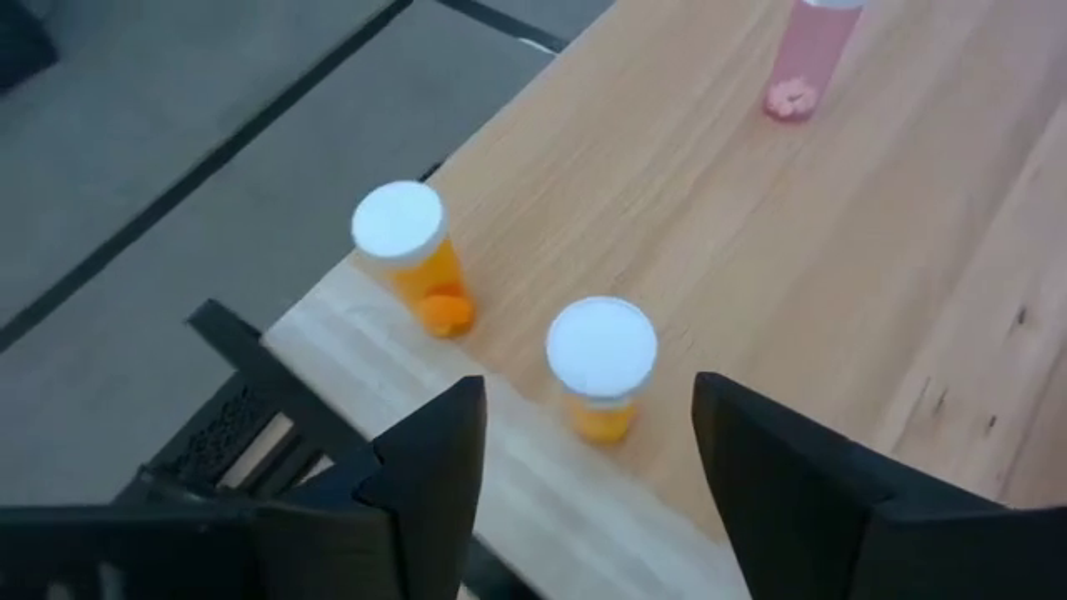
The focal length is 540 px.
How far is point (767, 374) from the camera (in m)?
0.188
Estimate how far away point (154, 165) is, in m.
1.619
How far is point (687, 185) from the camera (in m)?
0.226
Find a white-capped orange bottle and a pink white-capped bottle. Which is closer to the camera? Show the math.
White-capped orange bottle: at (402, 214), depth ≈ 15.7 cm
Pink white-capped bottle: at (802, 77), depth ≈ 22.4 cm
Depths: 15.7 < 22.4
Closer to the camera: white-capped orange bottle
